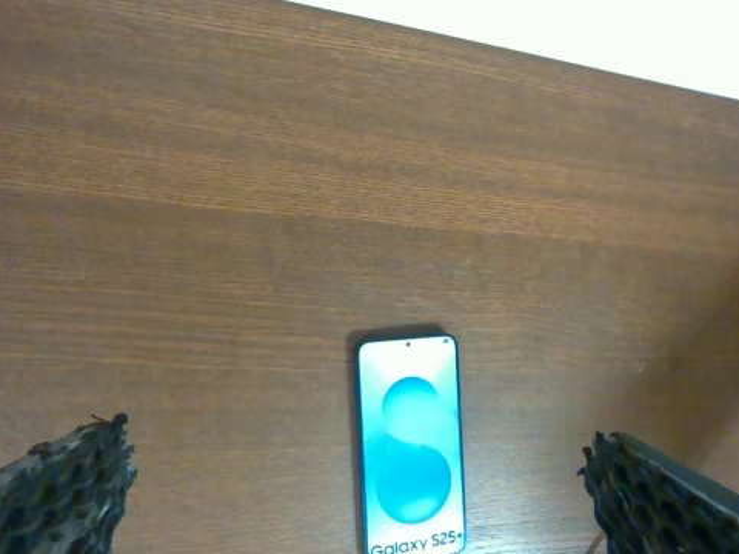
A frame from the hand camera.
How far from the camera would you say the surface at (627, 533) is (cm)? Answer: 8.6
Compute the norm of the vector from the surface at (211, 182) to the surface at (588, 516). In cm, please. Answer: 38.5
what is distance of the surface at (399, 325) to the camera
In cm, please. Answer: 36.0
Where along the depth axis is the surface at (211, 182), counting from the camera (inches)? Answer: 12.8
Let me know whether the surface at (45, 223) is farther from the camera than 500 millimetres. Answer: nope
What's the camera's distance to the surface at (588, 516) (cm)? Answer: 40.0
